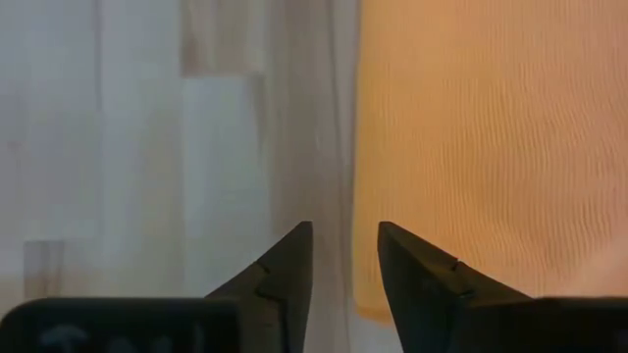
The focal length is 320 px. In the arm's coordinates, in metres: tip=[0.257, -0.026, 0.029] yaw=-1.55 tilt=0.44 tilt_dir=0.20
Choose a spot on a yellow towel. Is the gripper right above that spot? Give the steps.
Yellow towel: pixel (492, 162)
Spot straight below the gripper: (344, 224)
Offset right in the image: about 0.070 m
Offset up in the image: about 0.030 m
Image right, in the arm's axes = (cos(yaw), sin(yaw)) = (cos(-1.55), sin(-1.55)) = (0.021, -1.000)
Image up, in the arm's axes = (-sin(yaw), cos(yaw)) = (1.000, 0.021)
Move = offset right * image right + offset up * image up = 0.070 * (0.021, -1.000) + 0.030 * (1.000, 0.021) = (0.031, -0.069) m
Target = tip + move = (0.257, -0.026) + (0.031, -0.069) = (0.288, -0.095) m
Distance to move = sqrt(0.031^2 + (-0.069)^2) = 0.076 m
Lined up (within 0.02 m)? 0.076 >= 0.02, so no
